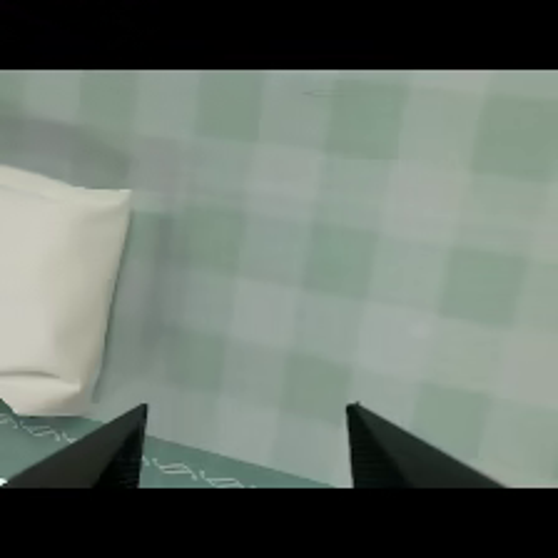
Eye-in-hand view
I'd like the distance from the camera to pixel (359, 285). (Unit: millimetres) ~346mm
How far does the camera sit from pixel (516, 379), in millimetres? ~327mm
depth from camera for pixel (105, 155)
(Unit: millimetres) ~377mm
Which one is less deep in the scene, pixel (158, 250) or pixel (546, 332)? pixel (546, 332)
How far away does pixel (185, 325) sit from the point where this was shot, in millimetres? ~381mm
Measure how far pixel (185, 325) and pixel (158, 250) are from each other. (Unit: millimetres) ~53mm
